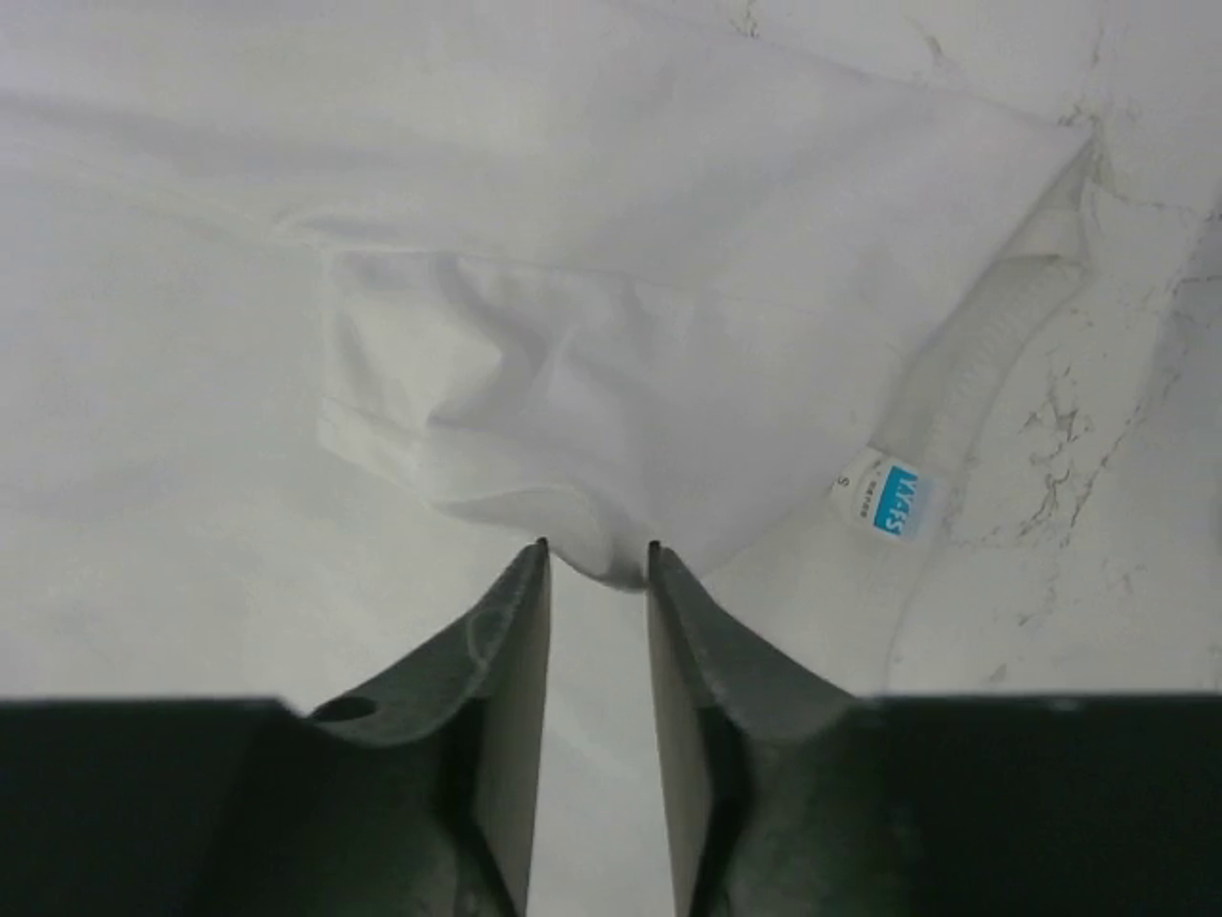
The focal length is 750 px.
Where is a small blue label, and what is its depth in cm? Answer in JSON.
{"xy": [898, 505], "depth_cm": 24.1}
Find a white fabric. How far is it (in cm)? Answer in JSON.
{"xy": [592, 268], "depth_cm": 24.0}
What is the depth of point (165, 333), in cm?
24.7
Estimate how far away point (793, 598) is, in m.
0.244
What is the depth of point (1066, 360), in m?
0.237
